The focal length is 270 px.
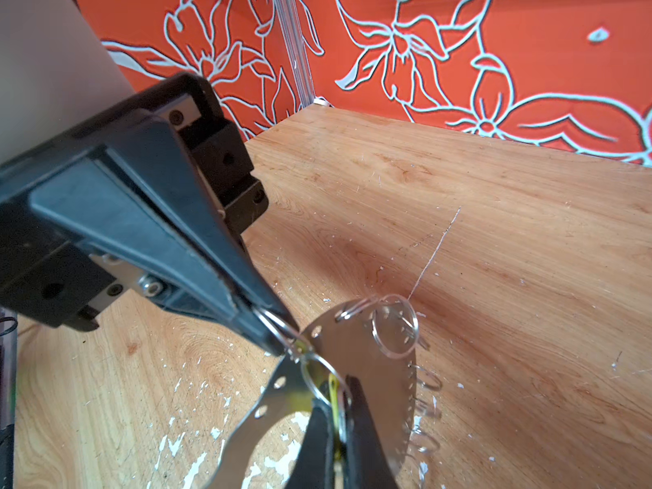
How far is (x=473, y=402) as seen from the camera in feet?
0.717

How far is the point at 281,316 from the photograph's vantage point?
7.8cm

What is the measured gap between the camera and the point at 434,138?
1.663 feet

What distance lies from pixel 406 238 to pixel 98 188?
0.320 m

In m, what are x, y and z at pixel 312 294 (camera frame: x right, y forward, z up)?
(-0.015, 0.329, -0.055)

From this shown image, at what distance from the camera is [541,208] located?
0.335 meters

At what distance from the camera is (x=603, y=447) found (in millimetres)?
183

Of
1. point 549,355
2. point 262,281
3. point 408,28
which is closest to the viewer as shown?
point 262,281

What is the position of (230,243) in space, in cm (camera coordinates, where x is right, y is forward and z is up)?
(-2.8, 8.3, 0.1)

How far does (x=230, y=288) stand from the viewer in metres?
0.079

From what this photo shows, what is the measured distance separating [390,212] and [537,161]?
0.237 m

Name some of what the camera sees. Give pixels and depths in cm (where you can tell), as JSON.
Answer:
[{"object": "yellow-tagged key", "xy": [333, 388], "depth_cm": 8.6}, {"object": "keyring", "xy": [375, 331]}]

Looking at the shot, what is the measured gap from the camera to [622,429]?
18.6 cm

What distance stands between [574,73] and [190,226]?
0.536m

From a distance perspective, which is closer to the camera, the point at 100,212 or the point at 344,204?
the point at 100,212

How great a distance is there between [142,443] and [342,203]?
1.138 ft

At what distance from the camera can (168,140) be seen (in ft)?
0.311

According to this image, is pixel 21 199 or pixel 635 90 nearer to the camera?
pixel 21 199
